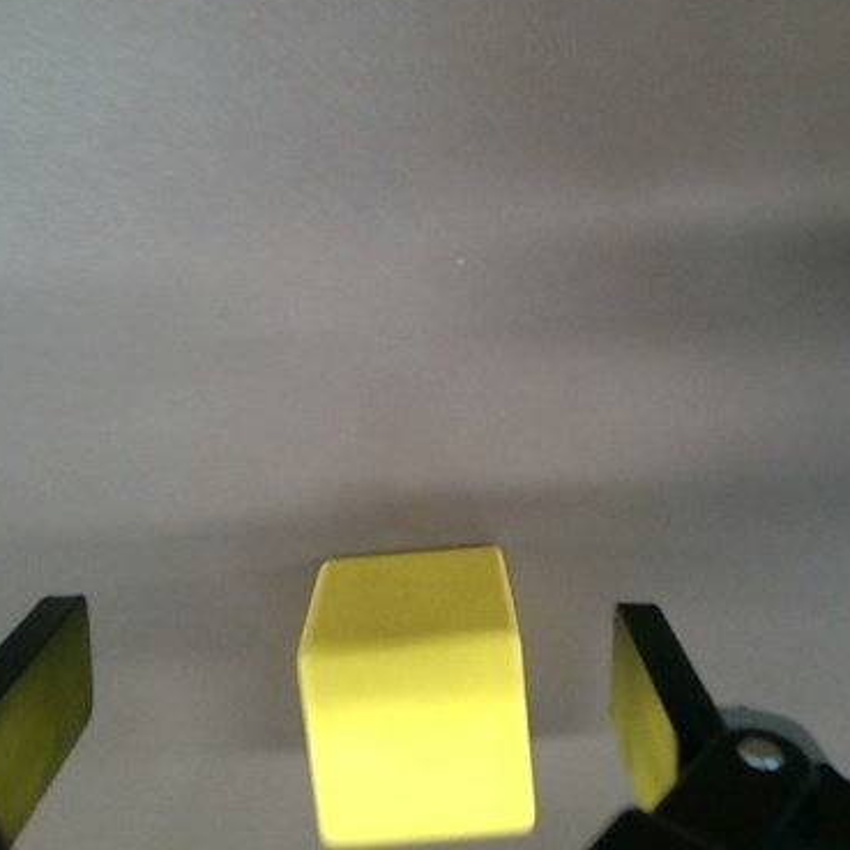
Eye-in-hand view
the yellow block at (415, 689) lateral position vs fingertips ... Right: 11 mm
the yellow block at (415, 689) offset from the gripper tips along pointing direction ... 28 mm
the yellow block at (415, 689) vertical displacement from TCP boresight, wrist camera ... Down: 29 mm
